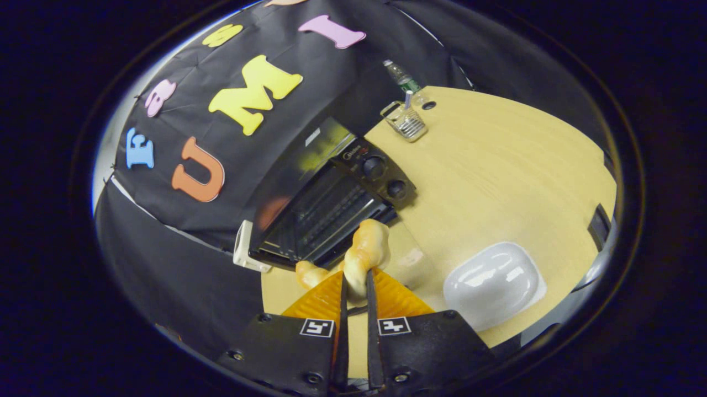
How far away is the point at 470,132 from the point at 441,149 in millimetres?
96

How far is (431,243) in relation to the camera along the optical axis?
10.96 inches

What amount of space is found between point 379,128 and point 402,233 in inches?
18.61

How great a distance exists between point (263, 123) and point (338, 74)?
384 mm

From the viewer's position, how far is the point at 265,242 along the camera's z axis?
31.8 cm

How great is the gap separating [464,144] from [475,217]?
0.196 m

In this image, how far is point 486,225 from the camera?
22.3 centimetres

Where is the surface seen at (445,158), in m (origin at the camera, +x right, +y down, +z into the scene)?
(0.198, -0.109, 0.344)

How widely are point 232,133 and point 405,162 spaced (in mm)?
697

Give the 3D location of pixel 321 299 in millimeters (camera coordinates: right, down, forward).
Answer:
(-21, 67, 90)

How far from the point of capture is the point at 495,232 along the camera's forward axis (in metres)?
0.206

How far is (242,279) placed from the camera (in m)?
0.715

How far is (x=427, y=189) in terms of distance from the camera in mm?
340

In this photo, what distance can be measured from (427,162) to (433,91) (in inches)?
16.57

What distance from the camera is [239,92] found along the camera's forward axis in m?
0.469

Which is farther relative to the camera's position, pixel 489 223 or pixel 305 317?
pixel 489 223

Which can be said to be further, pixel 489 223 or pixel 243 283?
pixel 243 283

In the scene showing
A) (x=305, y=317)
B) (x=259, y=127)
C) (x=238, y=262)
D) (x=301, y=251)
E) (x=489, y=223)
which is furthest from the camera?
(x=259, y=127)

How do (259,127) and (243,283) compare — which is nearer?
(259,127)

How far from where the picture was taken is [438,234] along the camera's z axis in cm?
27.7

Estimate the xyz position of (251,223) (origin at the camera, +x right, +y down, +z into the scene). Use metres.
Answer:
(-0.439, 0.101, 0.648)

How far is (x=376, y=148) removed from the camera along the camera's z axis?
0.827 feet

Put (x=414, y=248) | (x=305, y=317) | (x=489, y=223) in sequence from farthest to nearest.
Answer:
(x=414, y=248), (x=489, y=223), (x=305, y=317)
